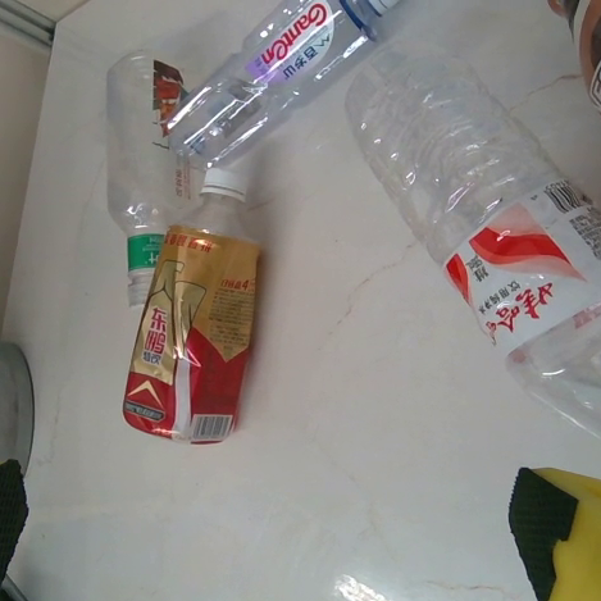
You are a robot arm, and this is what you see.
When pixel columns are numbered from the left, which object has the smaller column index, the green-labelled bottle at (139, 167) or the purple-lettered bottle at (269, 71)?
the green-labelled bottle

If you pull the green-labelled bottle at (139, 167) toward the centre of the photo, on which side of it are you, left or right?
right

